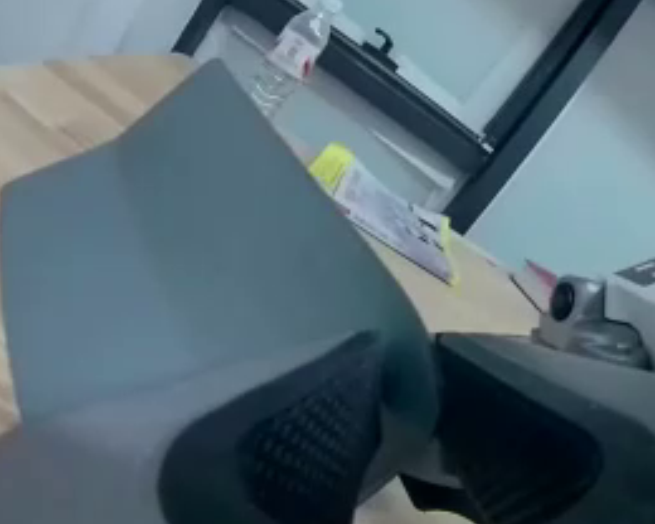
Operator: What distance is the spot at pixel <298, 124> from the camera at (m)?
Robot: 1.065 m
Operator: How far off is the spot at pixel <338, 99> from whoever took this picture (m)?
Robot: 1.014 m
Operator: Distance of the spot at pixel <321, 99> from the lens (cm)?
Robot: 102.1 cm
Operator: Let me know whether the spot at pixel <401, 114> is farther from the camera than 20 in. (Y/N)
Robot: Y
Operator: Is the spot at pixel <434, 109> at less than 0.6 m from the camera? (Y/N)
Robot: N
